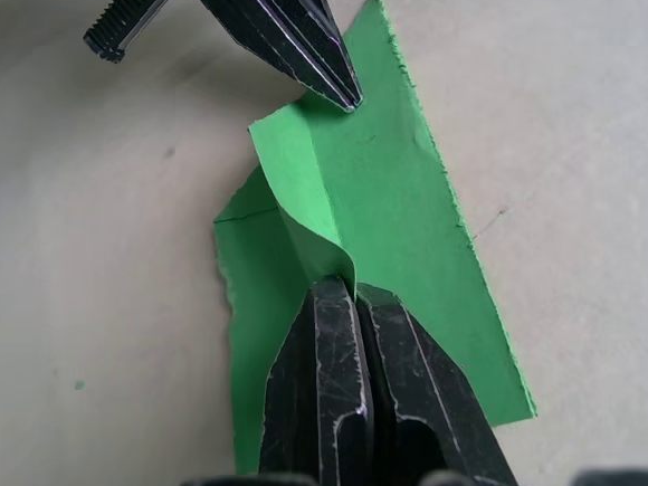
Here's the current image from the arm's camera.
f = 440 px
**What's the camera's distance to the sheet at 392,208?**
About 125 mm

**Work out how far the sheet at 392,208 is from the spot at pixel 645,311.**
About 64 mm

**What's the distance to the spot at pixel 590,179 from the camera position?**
About 111 mm

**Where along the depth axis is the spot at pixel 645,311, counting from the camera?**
About 97 mm

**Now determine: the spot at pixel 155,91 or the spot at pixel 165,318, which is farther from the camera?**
The spot at pixel 155,91

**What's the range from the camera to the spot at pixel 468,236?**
About 115 mm

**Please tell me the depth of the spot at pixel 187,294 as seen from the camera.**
About 142 mm

